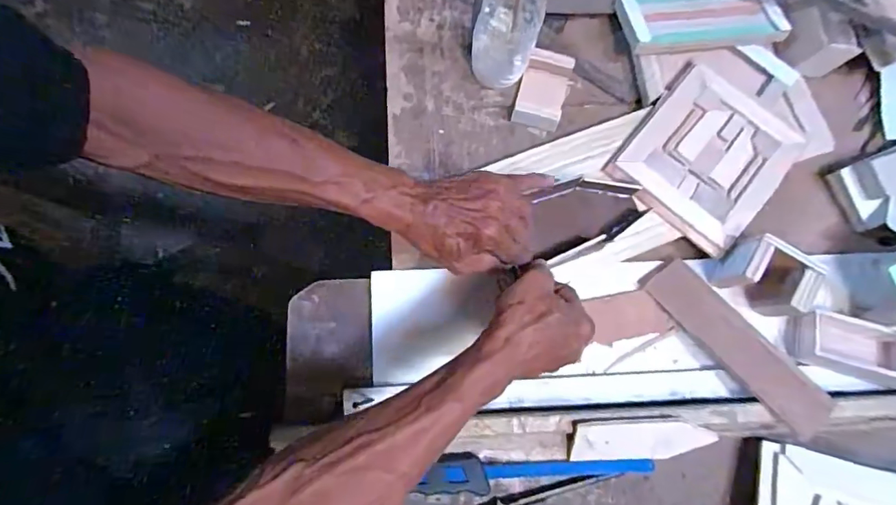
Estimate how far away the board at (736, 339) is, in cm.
47.7
